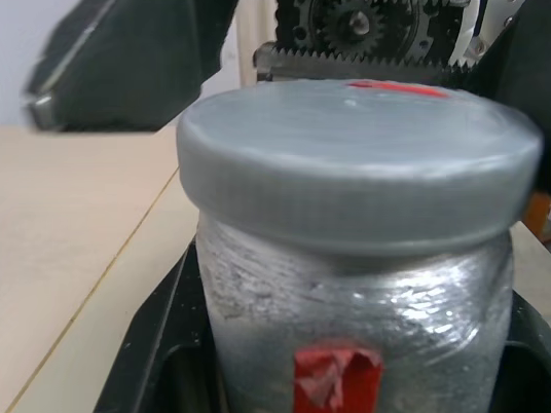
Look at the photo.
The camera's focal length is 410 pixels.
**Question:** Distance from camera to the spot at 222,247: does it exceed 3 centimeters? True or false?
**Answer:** True

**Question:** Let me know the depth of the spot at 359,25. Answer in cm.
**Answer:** 10.3 centimeters

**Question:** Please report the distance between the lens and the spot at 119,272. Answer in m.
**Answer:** 0.316 meters

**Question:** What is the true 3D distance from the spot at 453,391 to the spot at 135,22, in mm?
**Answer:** 74 millimeters

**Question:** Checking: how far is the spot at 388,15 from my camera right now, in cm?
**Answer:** 9.9 centimeters

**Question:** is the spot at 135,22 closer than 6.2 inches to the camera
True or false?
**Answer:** True

